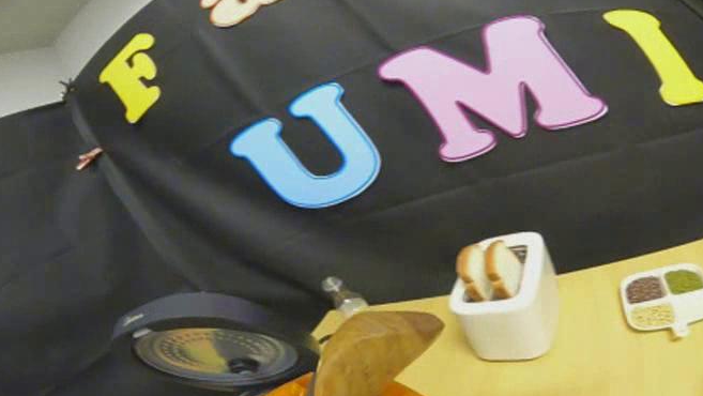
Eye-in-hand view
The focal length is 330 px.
> Given point (x=207, y=224) and point (x=554, y=233), return the one farther from the camera.
point (x=207, y=224)
> Measure point (x=490, y=275) to the wooden spoon at (x=368, y=361), straight line.
333 millimeters
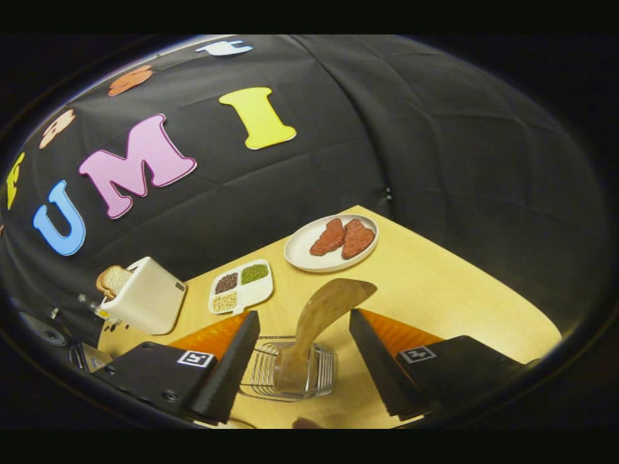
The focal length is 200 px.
> Given point (x=210, y=182) and the white toaster at (x=145, y=303), return the one farther from the camera.
point (x=210, y=182)
> Measure the white toaster at (x=145, y=303) to point (x=187, y=155), straight line.
405 millimeters
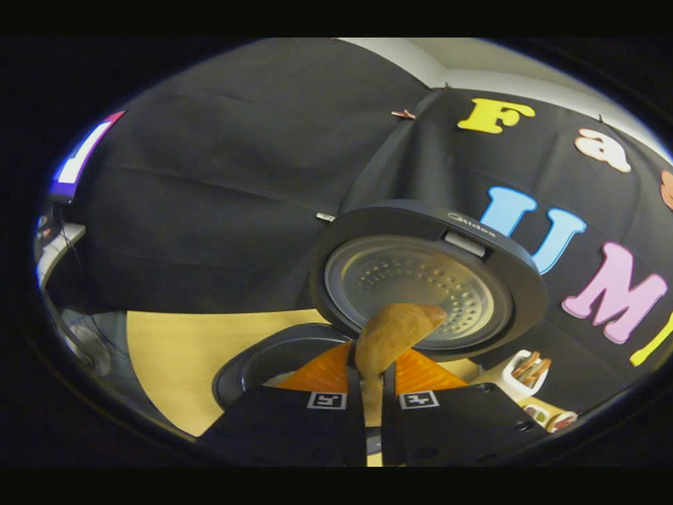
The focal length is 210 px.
> Given the brown wooden spoon at (x=390, y=335) and the black cloth wall at (x=214, y=210), return the one farther from the camera.
the black cloth wall
> Measure the brown wooden spoon at (x=390, y=335) to the black cloth wall at (x=214, y=210), straight line.
906 millimeters
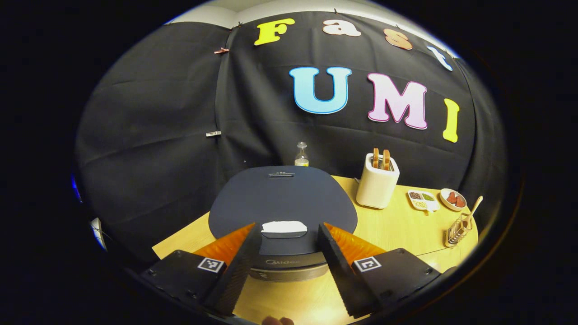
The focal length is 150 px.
> Given point (x=198, y=210) and point (x=332, y=259), return the one farther from the camera.
point (x=198, y=210)
> Measure point (x=258, y=103) to point (x=346, y=152), straight line.
598 millimeters
